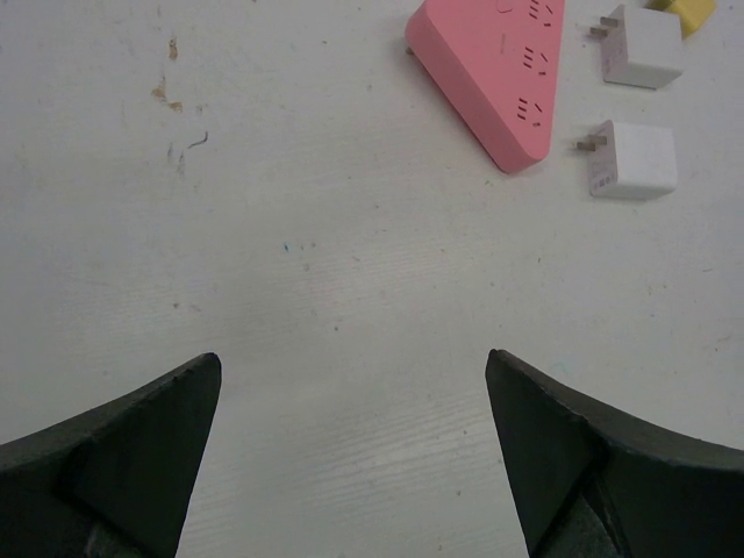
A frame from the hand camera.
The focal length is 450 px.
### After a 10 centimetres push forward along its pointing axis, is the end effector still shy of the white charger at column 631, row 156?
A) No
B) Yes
B)

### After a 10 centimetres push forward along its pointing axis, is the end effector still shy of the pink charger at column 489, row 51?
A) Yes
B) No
A)

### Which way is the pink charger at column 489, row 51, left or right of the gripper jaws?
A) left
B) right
B)

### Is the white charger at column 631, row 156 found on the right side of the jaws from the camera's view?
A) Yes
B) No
A)

